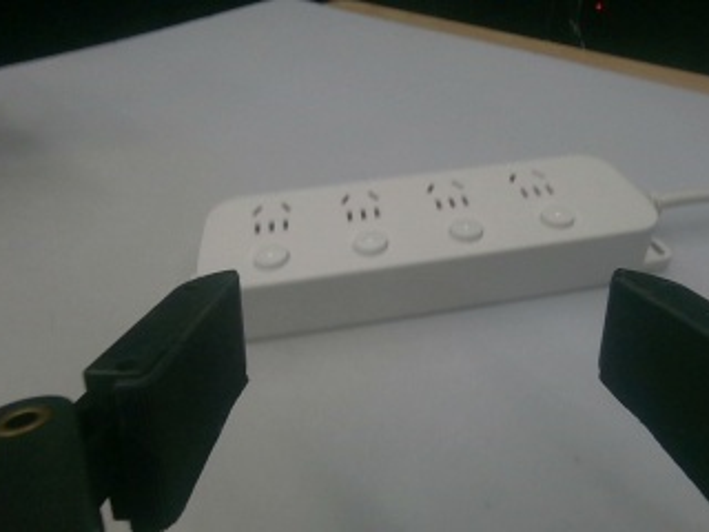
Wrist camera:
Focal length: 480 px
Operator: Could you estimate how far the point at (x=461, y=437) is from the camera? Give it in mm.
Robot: 169 mm
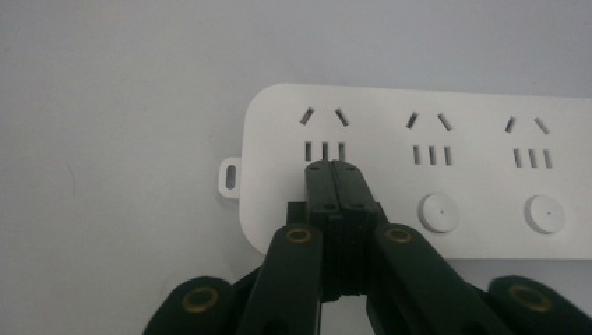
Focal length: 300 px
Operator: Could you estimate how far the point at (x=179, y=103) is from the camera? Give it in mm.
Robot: 147 mm
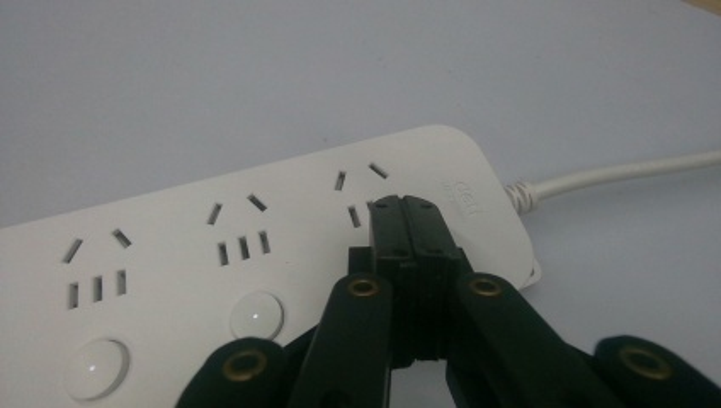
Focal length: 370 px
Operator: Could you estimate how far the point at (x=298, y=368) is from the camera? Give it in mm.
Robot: 61 mm
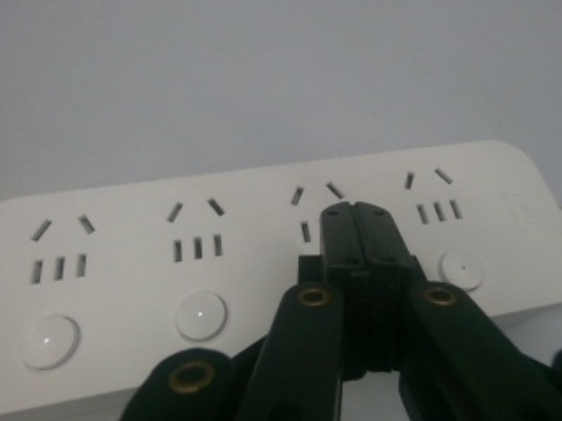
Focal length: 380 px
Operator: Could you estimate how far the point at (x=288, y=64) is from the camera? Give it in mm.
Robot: 209 mm
